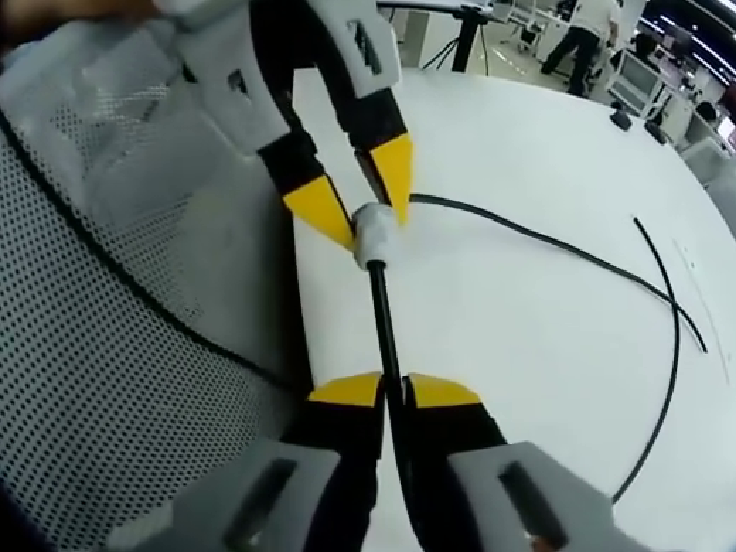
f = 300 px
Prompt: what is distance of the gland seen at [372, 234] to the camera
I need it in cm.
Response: I'd say 13.0 centimetres.

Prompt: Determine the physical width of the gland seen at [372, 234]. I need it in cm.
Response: Around 1.8 centimetres, I'd say.

